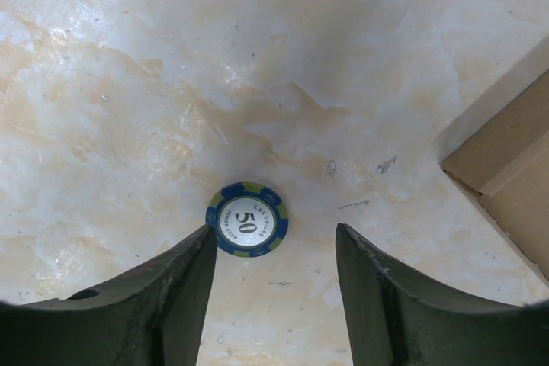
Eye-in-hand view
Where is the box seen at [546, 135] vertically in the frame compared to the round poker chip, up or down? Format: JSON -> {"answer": "up"}
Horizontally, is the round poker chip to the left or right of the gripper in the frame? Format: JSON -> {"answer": "left"}
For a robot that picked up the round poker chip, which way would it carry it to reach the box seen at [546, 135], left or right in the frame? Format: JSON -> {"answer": "right"}
